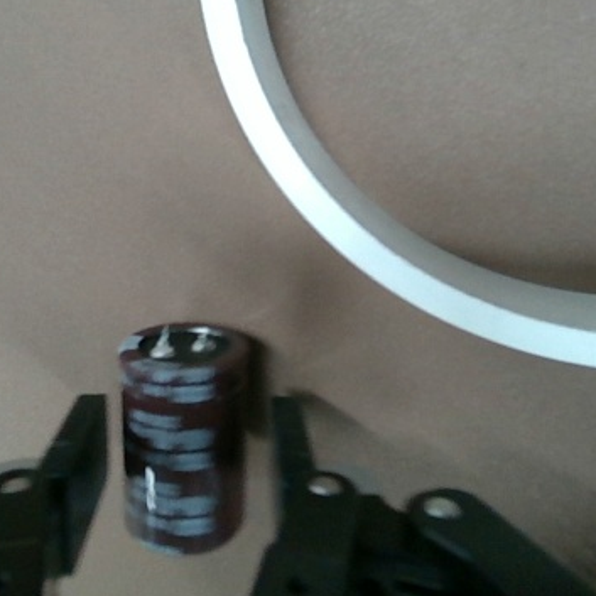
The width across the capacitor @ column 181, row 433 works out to 2.7cm.
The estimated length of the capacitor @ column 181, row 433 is 5.2cm.
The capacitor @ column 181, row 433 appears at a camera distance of 14.2cm.
